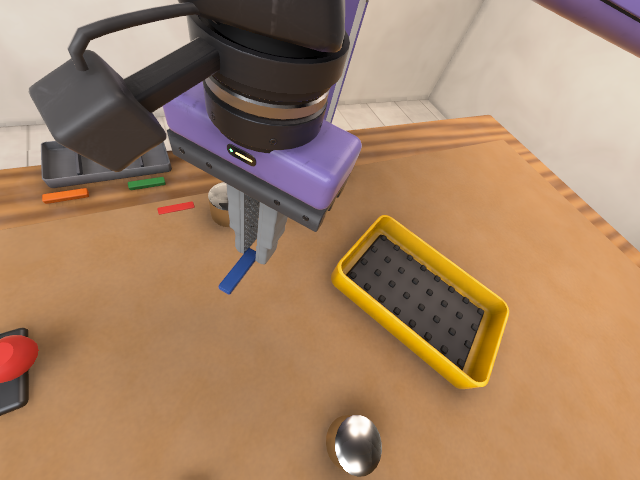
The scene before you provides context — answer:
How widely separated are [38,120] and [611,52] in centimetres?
300.7

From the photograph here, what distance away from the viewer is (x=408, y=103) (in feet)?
7.872

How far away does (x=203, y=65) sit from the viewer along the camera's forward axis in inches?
3.97

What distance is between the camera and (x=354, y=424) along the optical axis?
0.925ft

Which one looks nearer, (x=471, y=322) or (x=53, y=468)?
(x=53, y=468)

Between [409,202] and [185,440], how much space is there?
1.617ft

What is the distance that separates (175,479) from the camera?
0.258 metres

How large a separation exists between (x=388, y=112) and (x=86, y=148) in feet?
8.081

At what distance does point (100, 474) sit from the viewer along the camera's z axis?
0.815ft

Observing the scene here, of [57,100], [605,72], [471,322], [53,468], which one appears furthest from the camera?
[605,72]

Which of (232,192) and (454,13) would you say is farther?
(454,13)

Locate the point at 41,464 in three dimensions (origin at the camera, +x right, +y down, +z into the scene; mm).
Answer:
(-247, 199, 243)

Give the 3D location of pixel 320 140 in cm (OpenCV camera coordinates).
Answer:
(0.0, -5.6, 15.4)

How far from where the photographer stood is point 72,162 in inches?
16.39

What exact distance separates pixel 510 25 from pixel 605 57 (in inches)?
24.42

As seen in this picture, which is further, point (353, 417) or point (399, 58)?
point (399, 58)

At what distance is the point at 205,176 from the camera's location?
18.30 inches

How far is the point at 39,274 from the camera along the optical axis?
1.059 ft

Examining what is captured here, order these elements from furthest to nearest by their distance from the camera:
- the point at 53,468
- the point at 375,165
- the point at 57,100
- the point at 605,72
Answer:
the point at 605,72, the point at 375,165, the point at 53,468, the point at 57,100

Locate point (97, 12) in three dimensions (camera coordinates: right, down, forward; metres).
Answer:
(-0.935, -0.956, 1.152)

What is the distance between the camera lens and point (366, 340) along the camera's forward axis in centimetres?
37.2

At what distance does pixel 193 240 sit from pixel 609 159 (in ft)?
7.420

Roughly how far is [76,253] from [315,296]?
310 millimetres
